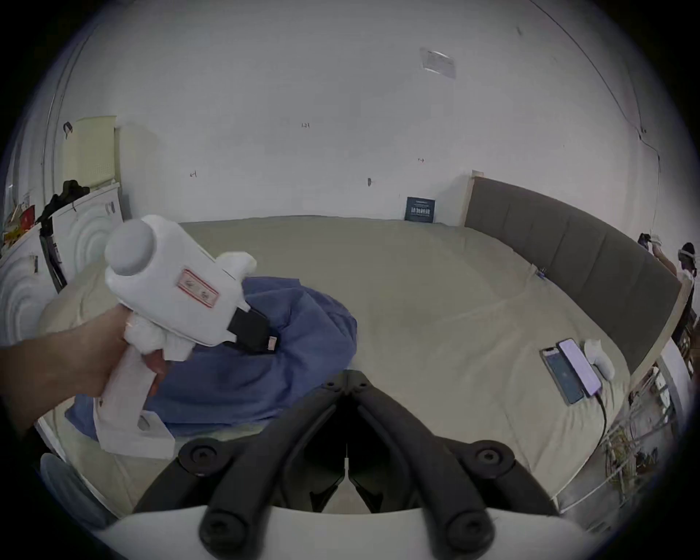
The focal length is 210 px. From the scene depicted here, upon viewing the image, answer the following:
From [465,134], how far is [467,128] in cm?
4.3

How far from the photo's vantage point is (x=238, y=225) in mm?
828

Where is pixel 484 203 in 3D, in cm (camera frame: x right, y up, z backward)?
(68.8, 39.5, -86.9)

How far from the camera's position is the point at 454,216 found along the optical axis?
1.121 metres

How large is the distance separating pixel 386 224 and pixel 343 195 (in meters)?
0.283

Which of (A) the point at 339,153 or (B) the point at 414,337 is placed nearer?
(B) the point at 414,337

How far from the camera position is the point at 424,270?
539 mm

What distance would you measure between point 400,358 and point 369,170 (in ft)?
3.117

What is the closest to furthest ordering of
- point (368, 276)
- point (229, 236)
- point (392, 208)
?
point (368, 276) < point (229, 236) < point (392, 208)

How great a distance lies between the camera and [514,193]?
662 mm

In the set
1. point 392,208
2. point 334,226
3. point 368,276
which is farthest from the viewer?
point 392,208

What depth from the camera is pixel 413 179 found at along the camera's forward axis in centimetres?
100.2

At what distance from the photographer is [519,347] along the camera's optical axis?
0.308 m

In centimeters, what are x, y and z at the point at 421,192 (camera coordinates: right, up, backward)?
(39.6, 48.9, -104.1)

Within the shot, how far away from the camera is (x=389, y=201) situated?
1.057 metres

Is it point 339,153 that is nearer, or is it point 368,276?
point 368,276

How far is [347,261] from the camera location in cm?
55.7

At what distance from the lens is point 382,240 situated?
725 mm

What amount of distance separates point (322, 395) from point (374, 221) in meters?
0.958

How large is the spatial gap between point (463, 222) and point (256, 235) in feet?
3.595

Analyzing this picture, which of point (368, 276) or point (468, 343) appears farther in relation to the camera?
point (368, 276)

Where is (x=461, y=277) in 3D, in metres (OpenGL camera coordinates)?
(0.303, 0.009, -0.516)

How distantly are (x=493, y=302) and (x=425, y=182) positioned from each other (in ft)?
2.758
